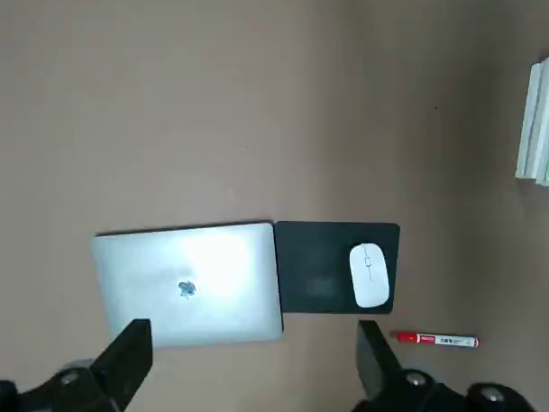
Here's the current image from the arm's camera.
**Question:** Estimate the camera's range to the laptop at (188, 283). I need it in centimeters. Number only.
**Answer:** 59.5

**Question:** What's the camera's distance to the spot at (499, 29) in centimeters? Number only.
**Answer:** 52.2

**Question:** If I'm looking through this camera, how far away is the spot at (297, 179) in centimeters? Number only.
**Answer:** 56.9

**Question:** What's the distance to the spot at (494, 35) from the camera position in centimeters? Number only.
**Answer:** 52.4

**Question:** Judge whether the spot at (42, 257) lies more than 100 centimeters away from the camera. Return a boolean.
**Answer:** false

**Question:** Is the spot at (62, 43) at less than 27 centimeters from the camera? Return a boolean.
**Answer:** false

